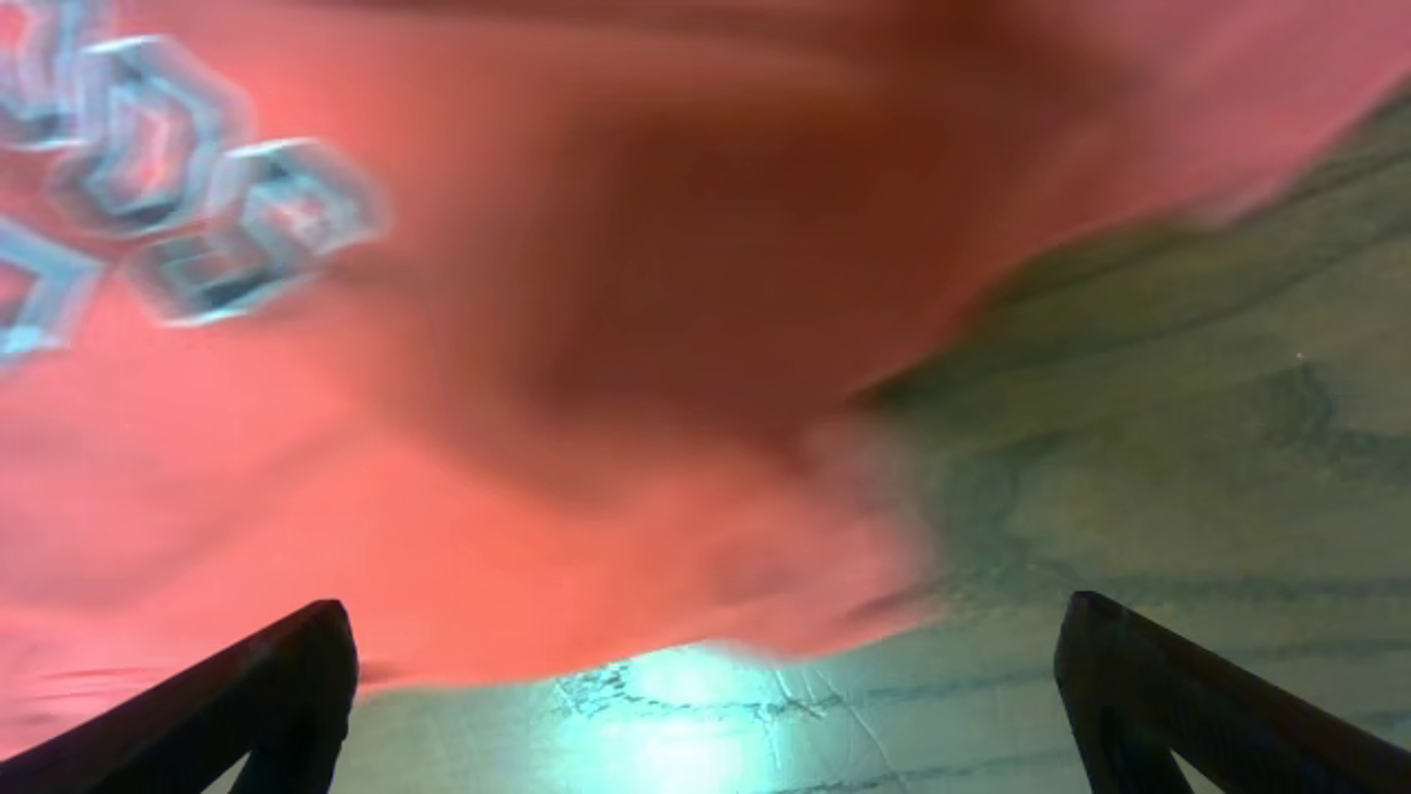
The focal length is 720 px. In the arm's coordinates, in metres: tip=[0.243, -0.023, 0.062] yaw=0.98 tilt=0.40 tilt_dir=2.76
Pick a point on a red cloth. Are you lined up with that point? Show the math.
Red cloth: pixel (512, 442)
Spot straight below the gripper: (726, 528)
Gap right in the image ≈ -0.053 m
Gap up in the image ≈ 0.020 m
Image right, in the arm's axes = (cos(yaw), sin(yaw)) = (cos(0.98), sin(0.98)) = (0.557, 0.830)
Image up, in the arm's axes = (-sin(yaw), cos(yaw)) = (-0.830, 0.557)
Move = gap right × image right + gap up × image up = -0.053 × (0.557, 0.830) + 0.020 × (-0.830, 0.557) = (-0.046, -0.033) m
Target = tip + move = (0.243, -0.023) + (-0.046, -0.033) = (0.197, -0.056) m
Distance to move = √((-0.046)² + (-0.033)²) = 0.057 m
Lined up (within 0.02 m)? 0.057 ≥ 0.02, so no
